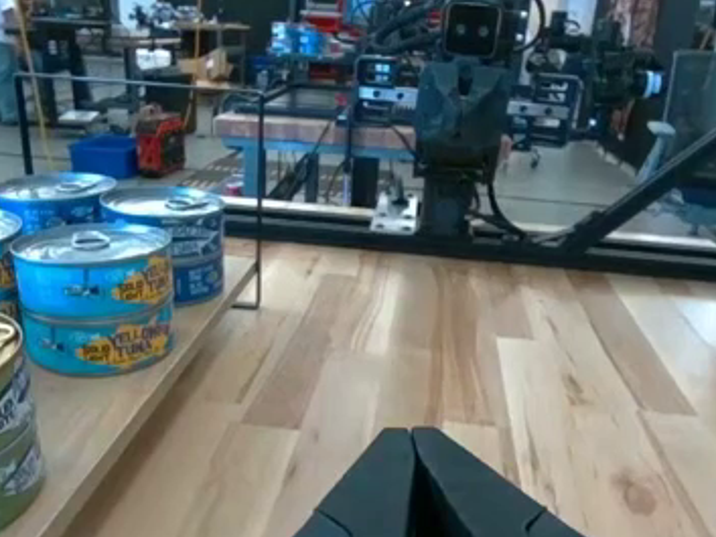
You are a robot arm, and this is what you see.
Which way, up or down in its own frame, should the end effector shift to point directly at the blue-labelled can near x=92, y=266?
Move the gripper down.
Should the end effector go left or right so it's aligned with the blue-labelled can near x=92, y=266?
For the blue-labelled can near x=92, y=266, it's left.
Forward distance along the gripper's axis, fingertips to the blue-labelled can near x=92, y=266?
About 0.233 m along the axis.
